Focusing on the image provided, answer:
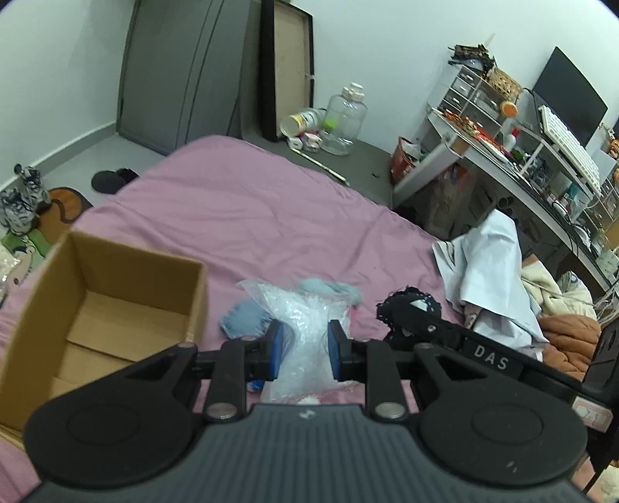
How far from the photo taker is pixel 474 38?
62.9 centimetres

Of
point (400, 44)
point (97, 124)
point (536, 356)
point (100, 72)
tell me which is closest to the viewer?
point (536, 356)

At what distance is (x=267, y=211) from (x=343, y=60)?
751mm

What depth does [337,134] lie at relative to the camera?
0.815 metres

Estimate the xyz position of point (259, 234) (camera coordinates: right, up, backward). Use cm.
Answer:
(-7.0, 3.6, -43.0)

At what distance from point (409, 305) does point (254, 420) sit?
0.563ft

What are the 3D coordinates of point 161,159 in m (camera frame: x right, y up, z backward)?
(-0.704, 0.482, -1.220)

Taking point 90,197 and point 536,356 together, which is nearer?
point 536,356

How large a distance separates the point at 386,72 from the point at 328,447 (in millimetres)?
1075

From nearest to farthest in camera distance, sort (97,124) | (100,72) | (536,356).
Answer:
1. (536,356)
2. (100,72)
3. (97,124)

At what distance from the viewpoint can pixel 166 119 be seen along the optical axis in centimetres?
114.4

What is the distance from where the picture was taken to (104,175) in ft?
3.039

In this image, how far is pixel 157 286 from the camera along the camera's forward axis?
0.859ft

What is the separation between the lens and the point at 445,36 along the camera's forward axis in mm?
669

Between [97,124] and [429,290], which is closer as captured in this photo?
[429,290]

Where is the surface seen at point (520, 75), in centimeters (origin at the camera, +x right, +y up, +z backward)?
(76.0, 64.7, -64.4)

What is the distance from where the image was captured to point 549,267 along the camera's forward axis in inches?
40.76

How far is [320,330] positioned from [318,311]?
0.034 feet

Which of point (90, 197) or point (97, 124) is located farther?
point (97, 124)

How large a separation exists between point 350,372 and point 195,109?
1312 mm

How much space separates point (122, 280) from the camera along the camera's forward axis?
255 millimetres

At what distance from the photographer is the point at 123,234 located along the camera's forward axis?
0.330 metres

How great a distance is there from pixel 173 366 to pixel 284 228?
39.2 cm
